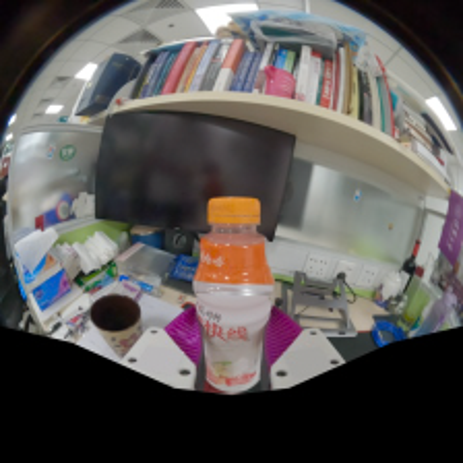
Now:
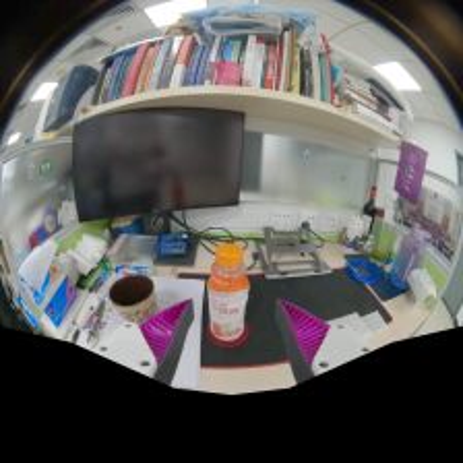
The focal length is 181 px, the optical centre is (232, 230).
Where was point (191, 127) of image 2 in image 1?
[233, 141]
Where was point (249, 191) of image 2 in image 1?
[288, 227]
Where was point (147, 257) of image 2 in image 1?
[156, 275]
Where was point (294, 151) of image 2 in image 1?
[344, 190]
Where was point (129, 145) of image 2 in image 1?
[161, 149]
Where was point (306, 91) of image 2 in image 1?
[366, 118]
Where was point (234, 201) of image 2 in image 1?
[270, 236]
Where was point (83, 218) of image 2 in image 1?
[99, 215]
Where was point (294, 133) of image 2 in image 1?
[347, 169]
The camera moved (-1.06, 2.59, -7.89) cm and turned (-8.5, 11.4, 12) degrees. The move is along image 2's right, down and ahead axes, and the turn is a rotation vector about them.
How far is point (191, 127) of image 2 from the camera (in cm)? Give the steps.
In image 1: (233, 141)
Lens distortion: too large to triangulate
Estimated depth ≈ 45.5 cm
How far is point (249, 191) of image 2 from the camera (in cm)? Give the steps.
In image 1: (288, 227)
Lens distortion: small
Without the rotation = (288, 227) rotated by (8.5, -11.4, -12) degrees = (247, 193)
Shift in x = 247 - 249 = -2 px, too small to triangulate
Estimated depth ≈ 68.3 cm
